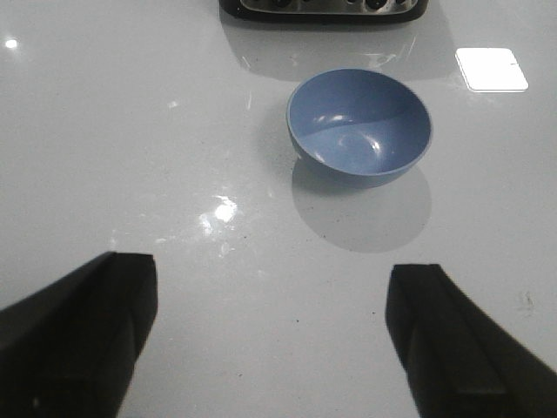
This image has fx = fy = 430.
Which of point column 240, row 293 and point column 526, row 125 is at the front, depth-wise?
point column 240, row 293

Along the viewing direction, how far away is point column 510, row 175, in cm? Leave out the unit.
43.8

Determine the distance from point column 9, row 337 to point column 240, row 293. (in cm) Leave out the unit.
29.1

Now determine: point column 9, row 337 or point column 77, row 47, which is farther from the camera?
point column 77, row 47

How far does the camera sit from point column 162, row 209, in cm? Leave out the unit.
39.6

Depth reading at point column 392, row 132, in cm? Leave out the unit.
43.9

